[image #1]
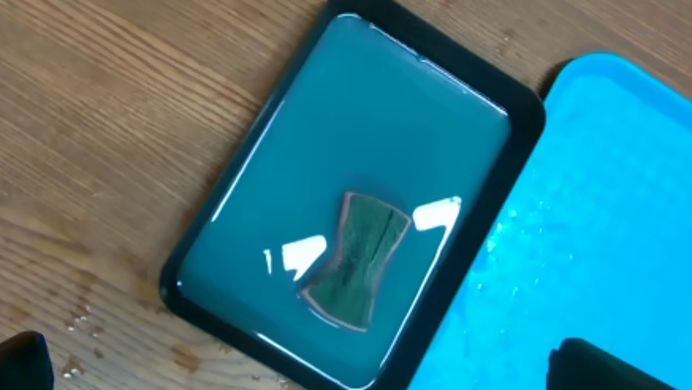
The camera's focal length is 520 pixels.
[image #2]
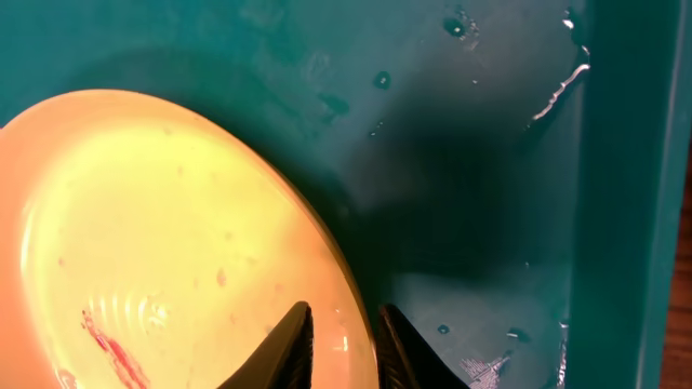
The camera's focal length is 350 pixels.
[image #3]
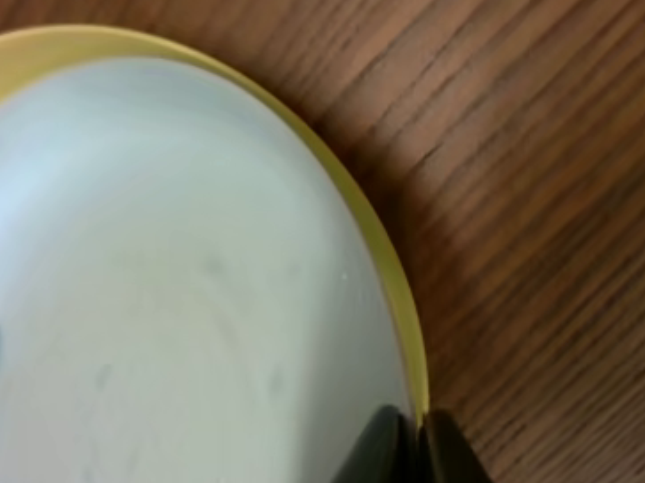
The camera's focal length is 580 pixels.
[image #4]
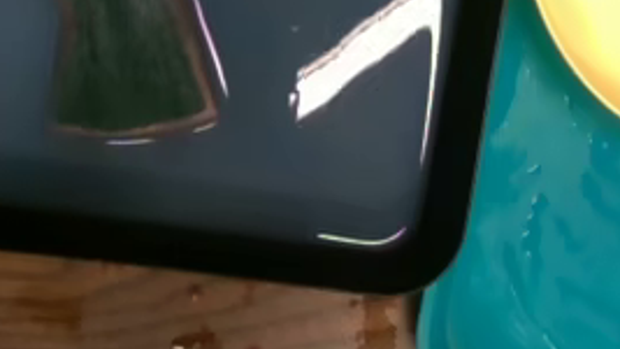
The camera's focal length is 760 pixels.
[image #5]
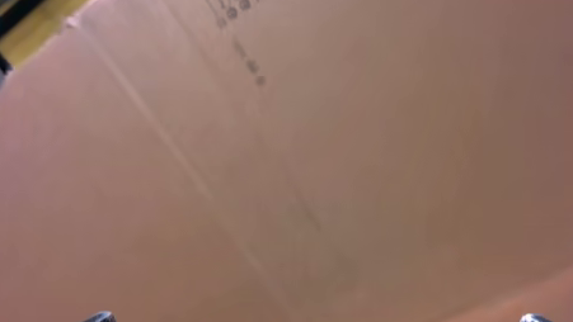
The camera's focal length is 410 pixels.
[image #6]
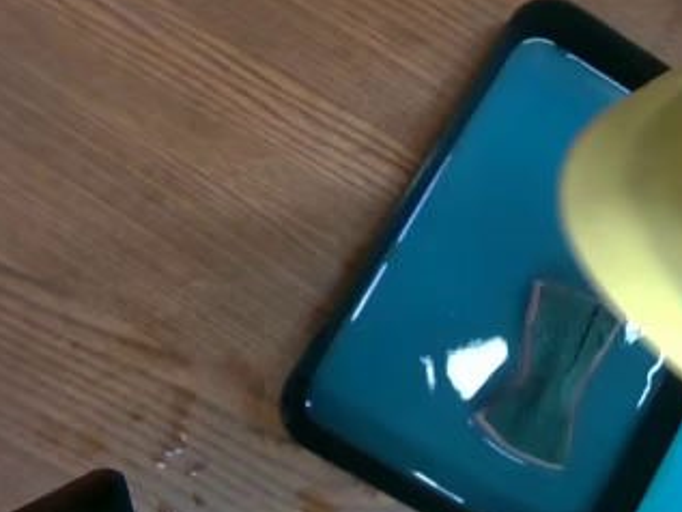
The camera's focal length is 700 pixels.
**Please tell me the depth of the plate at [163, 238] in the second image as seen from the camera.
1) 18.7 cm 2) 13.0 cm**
2

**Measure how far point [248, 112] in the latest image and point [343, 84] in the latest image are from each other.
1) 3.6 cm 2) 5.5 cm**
2

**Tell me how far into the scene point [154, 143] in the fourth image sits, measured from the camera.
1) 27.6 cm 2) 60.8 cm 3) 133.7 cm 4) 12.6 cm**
1

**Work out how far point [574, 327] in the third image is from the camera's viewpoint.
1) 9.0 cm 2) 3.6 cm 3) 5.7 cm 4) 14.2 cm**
4

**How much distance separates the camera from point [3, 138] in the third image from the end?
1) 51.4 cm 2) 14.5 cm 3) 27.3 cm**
3

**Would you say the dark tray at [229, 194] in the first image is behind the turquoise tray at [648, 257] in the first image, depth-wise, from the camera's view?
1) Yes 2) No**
2

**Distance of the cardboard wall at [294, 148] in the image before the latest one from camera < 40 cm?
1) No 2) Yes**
1

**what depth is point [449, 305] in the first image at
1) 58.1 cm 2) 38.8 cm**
2

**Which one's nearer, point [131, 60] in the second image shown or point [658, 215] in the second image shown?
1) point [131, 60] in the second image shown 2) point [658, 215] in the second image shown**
2

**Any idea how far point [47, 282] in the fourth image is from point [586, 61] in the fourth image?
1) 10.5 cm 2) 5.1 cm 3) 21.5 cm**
3

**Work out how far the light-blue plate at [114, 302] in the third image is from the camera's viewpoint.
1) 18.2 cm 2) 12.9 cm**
1

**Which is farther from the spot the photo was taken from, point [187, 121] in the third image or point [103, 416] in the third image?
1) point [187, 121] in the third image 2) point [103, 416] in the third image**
2

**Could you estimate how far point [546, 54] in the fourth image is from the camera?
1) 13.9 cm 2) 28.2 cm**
2

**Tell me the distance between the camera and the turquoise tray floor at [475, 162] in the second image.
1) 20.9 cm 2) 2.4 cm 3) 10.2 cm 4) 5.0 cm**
3

